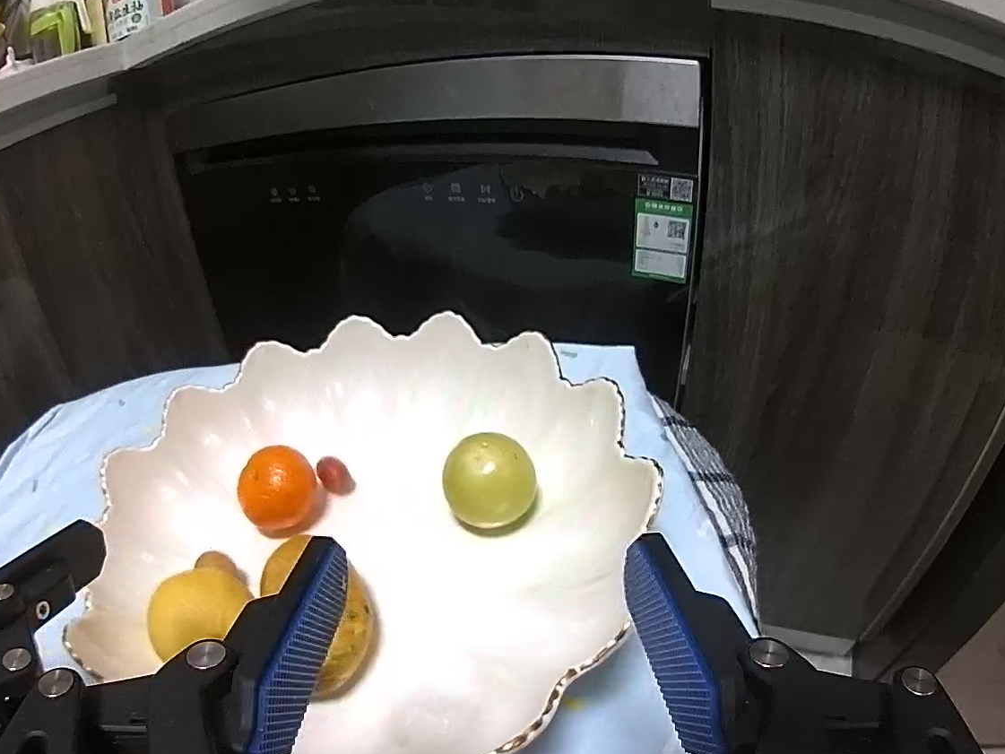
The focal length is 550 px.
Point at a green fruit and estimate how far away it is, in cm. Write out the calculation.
Location: (489, 475)
Edge pixels: (489, 432), (489, 528)
Apparent size = 528 - 432 = 96 px
Actual size ≈ 4.8 cm
Distance = focal length × actual size / apparent size = 550 × 4.8 / 96 = 27.5 cm
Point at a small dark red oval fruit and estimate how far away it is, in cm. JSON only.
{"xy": [334, 475], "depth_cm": 30.7}
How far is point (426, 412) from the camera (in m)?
0.337
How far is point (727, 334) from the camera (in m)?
0.423
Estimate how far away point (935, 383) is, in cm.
35.2
